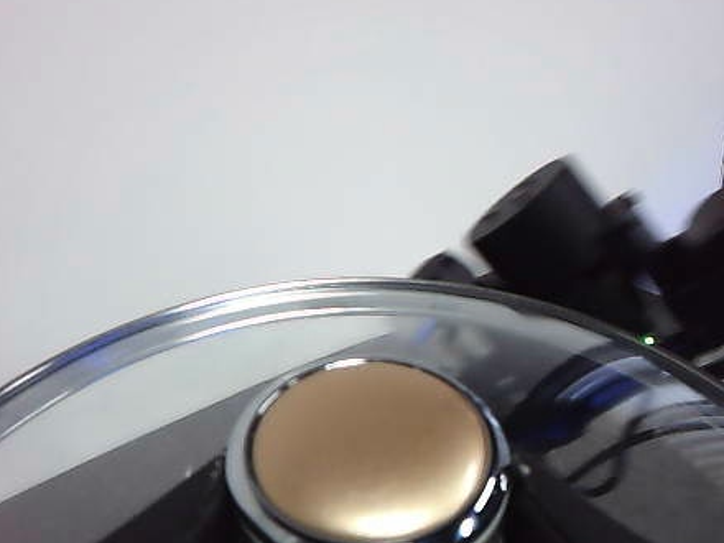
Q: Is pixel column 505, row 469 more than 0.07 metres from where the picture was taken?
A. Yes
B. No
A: A
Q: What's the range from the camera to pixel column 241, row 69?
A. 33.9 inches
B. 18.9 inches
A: A
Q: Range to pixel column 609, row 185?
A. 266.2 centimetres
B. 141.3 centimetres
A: B
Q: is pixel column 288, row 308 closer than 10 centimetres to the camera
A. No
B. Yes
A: A
